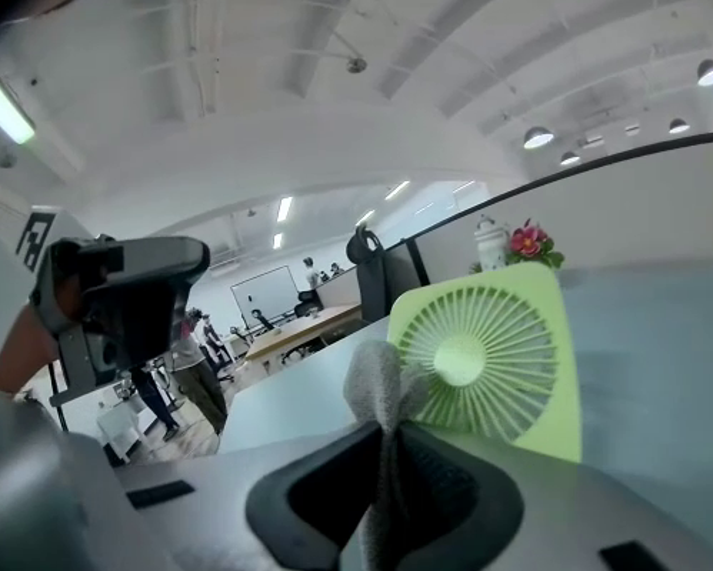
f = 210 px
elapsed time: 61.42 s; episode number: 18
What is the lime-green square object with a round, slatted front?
A small fan

Which is closer: the cloth located at (369, 376), point (372, 269)? Tell me briefly.
Closer: the cloth located at (369, 376)

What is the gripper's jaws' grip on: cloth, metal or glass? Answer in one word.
Cloth

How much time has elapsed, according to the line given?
The elapsed time is 61.42 s.

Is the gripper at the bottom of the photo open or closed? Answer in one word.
Closed

